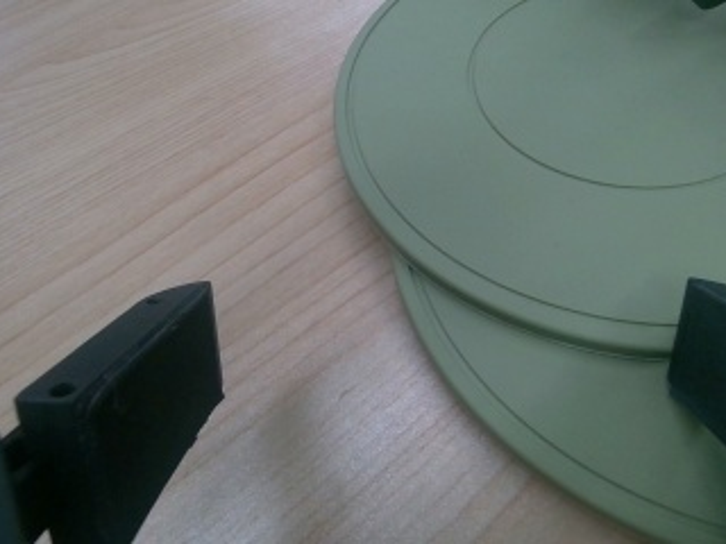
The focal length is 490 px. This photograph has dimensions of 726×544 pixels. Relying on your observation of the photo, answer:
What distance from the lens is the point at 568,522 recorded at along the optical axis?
9.7 centimetres

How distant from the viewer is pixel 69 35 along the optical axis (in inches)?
8.29

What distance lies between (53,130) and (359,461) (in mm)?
162

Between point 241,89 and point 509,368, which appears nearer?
point 509,368

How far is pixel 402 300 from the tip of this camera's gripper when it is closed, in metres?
0.015

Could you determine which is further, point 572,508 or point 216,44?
point 216,44

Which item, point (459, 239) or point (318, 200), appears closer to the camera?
point (459, 239)

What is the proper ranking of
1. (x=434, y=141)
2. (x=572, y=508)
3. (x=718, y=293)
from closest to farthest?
(x=718, y=293)
(x=572, y=508)
(x=434, y=141)

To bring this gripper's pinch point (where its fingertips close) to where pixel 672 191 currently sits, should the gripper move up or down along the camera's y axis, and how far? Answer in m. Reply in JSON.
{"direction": "up", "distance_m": 0.025}

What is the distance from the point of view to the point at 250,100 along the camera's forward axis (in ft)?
0.568

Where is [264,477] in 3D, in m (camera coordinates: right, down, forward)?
(-0.022, 0.046, 0.112)

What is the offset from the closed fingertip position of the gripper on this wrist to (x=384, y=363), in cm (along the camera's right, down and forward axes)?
(-1.1, 1.5, 0.7)

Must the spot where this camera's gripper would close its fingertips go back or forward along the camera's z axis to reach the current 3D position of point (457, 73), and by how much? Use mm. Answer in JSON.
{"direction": "forward", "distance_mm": 24}

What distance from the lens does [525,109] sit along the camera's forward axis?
123mm

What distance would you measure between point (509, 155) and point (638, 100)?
0.035 m

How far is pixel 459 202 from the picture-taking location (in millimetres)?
122

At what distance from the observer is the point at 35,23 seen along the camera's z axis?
0.219 metres

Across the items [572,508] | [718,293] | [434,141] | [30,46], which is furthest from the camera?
[30,46]

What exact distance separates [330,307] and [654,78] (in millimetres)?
103

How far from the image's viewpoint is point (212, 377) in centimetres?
8.9

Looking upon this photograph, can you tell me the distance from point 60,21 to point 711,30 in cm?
24.5

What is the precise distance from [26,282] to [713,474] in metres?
0.176

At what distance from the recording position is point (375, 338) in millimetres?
123

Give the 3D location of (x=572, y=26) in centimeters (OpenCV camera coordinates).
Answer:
(6.2, -7.2, 14.1)

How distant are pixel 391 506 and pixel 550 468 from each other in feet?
0.112

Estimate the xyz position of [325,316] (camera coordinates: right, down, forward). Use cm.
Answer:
(-0.9, 1.1, 12.8)

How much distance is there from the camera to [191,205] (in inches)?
6.08
